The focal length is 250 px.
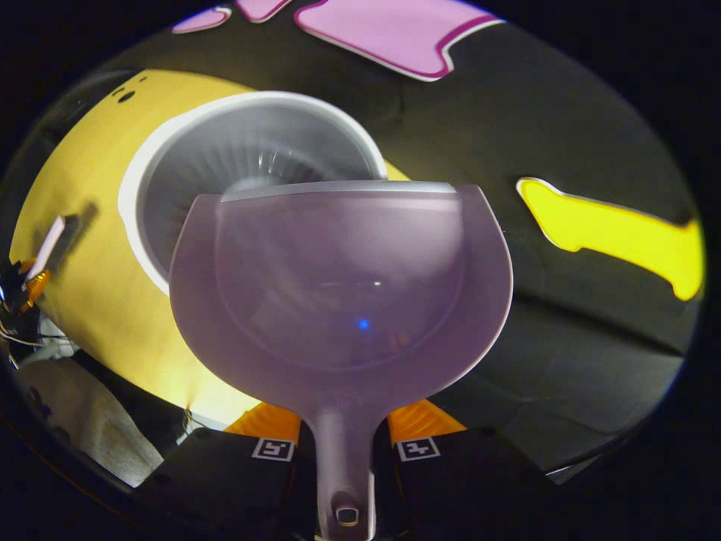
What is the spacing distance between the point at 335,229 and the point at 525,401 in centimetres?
64.6

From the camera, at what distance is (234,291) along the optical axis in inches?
5.34

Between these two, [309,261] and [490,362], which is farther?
[490,362]

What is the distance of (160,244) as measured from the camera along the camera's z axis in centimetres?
14.4

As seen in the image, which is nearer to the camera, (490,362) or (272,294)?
(272,294)

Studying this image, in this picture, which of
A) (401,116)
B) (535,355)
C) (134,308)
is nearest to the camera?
(401,116)

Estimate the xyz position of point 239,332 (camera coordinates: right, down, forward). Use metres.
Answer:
(-0.071, 0.042, 0.126)

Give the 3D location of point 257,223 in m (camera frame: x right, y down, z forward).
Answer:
(-0.066, -0.035, 0.142)

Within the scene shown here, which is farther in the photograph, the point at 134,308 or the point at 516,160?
the point at 134,308

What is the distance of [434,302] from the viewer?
0.479 feet

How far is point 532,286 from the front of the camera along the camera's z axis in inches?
16.21

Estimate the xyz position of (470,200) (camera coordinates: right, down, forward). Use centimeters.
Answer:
(7.4, -5.3, 14.4)

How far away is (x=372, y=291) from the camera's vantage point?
149 mm

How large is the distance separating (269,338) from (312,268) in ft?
0.182

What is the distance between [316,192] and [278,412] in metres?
0.143

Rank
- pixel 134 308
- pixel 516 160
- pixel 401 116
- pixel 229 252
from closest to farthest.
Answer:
pixel 229 252 < pixel 516 160 < pixel 401 116 < pixel 134 308

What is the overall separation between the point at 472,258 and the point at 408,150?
0.734 ft

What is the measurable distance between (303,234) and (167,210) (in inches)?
5.48

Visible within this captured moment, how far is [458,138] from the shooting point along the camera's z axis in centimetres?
19.9

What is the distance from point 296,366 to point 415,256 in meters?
0.106

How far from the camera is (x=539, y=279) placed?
374mm

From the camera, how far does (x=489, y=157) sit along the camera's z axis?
0.197 meters

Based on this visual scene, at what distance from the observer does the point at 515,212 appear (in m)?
0.257
